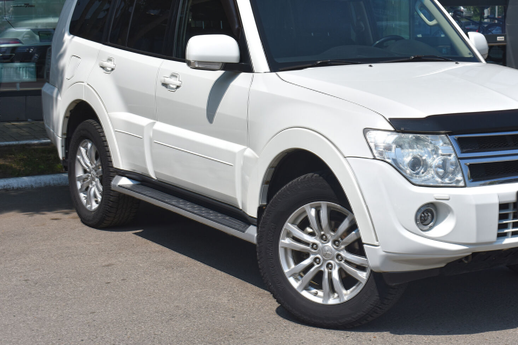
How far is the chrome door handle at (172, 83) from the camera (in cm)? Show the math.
Opposite edges: (161, 83), (179, 76)
Real span ≈ 11.1 cm
Span in the image = √((179 - 161)² + (83 - 76)²) = 19 px
Focal length ≈ 1070 px
Distance = focal length · real span / span in the image = 1070 · 11.1 / 19 = 625.1 cm
